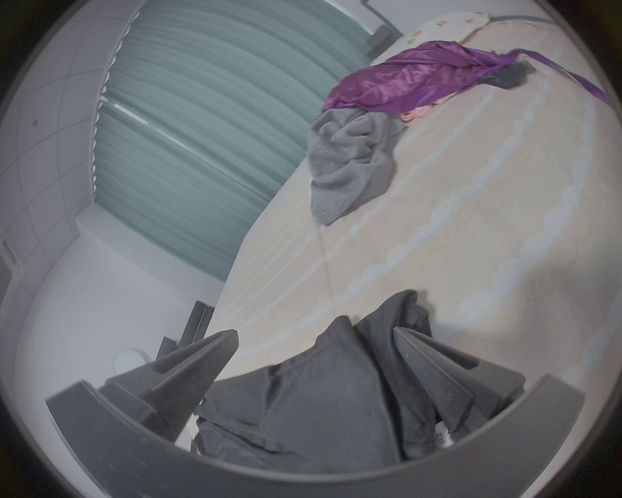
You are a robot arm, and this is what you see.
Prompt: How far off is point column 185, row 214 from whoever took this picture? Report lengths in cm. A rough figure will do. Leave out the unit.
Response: 164

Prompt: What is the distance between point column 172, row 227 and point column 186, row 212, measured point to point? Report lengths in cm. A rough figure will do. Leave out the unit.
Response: 38

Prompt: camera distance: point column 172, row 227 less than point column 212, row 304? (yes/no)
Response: Yes.

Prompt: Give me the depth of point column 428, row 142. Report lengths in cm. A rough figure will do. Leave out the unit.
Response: 18

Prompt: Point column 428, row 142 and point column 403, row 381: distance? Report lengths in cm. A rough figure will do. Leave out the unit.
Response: 27

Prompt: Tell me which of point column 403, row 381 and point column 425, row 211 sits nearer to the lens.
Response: point column 403, row 381

